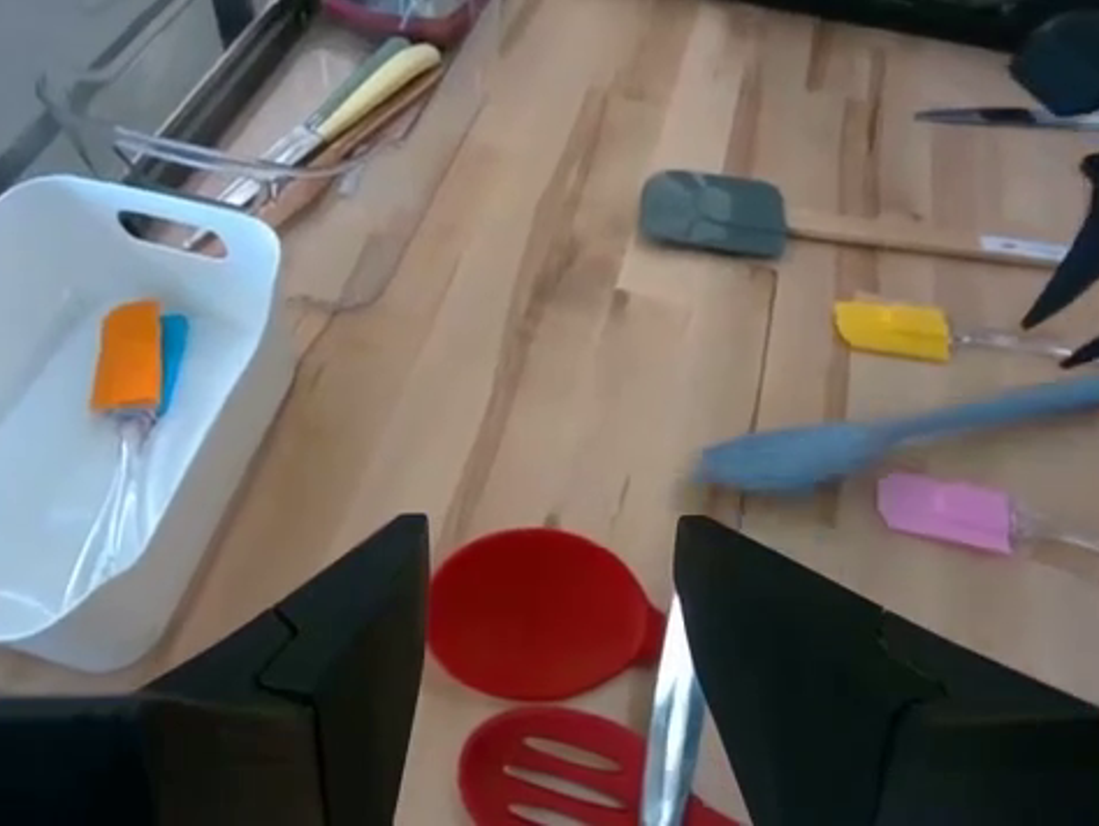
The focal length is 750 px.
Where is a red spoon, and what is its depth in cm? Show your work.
Pixel: (536, 616)
Edge pixels: (544, 527), (544, 701)
Apparent size = 701 - 527 = 174 px
Actual size ~ 7.1 cm
Distance from the camera = focal length * actual size / apparent size = 750 * 7.1 / 174 = 30.6 cm
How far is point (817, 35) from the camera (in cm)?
56.0
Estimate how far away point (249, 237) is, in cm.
33.9
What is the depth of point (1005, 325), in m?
0.414
